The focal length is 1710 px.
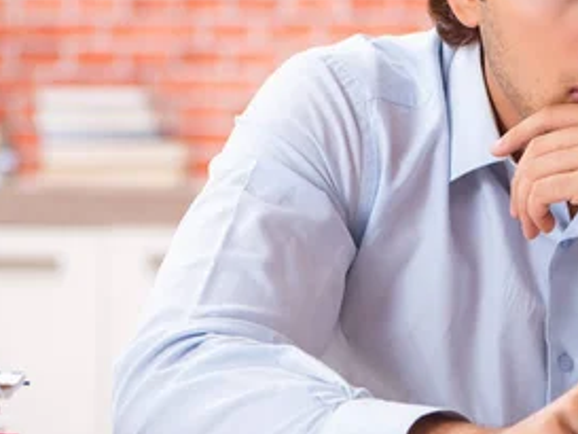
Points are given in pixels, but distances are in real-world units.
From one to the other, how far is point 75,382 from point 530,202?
245cm

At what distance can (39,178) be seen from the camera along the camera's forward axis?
409 centimetres

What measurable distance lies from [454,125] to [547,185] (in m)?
0.31

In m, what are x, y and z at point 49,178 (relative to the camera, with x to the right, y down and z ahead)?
(-0.56, -0.09, 4.03)

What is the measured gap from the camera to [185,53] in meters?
4.40

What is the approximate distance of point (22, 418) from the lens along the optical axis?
12.8ft

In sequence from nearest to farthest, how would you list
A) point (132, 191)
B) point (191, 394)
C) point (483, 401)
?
point (191, 394) < point (483, 401) < point (132, 191)

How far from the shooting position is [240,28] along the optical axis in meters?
4.39

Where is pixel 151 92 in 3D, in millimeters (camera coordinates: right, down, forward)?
(-353, -322, 4419)

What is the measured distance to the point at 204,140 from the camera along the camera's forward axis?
4.43 m

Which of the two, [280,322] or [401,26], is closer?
[280,322]

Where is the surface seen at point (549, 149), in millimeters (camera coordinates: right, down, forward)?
(249, -65, 1622)

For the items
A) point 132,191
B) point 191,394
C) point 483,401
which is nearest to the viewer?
point 191,394

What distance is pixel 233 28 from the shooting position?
4392mm

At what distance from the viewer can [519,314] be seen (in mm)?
1837

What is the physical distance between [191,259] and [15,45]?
281cm

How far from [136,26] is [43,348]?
0.94 metres

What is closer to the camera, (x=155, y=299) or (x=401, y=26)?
(x=155, y=299)

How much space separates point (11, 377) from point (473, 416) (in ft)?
1.90

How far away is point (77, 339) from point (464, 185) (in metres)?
2.15

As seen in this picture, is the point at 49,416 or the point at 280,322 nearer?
the point at 280,322

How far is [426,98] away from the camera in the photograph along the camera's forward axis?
194 centimetres

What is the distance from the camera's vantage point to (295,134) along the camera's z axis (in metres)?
1.85
